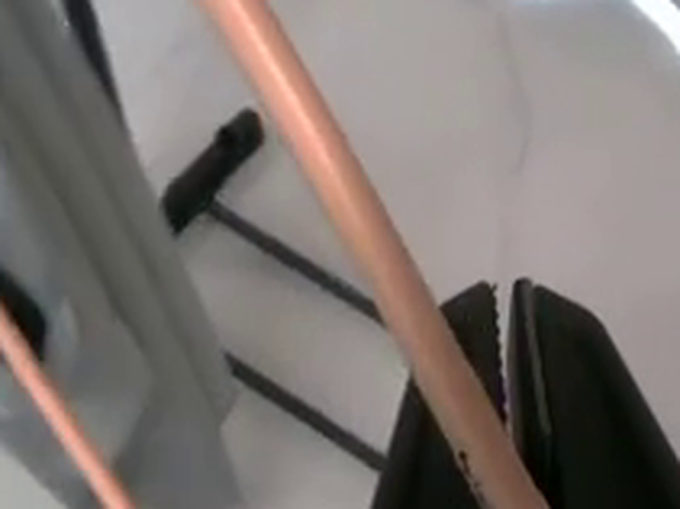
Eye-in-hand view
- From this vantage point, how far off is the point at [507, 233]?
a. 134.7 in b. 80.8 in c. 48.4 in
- c.
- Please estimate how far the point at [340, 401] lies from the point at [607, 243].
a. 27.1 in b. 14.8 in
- b.
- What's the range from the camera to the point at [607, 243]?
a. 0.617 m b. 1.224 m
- b.
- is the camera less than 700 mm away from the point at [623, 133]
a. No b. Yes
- a.
